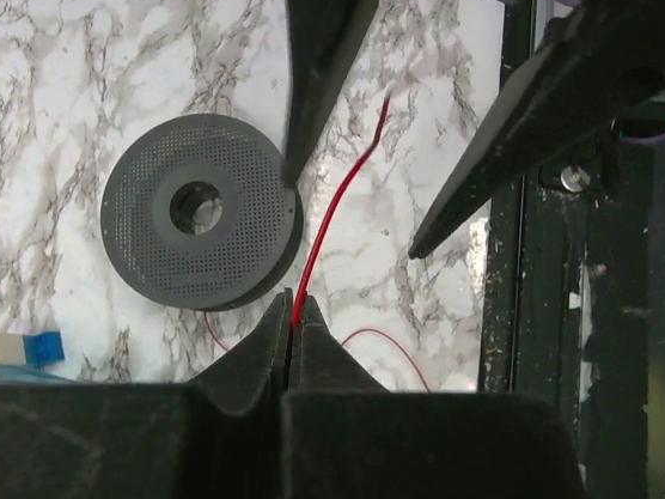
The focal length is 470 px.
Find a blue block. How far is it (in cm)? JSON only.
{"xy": [43, 348], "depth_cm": 49.9}
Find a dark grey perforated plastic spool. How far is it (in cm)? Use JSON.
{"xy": [221, 269], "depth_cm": 44.9}
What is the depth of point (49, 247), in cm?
54.5
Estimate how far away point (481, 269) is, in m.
0.491
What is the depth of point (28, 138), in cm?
57.6
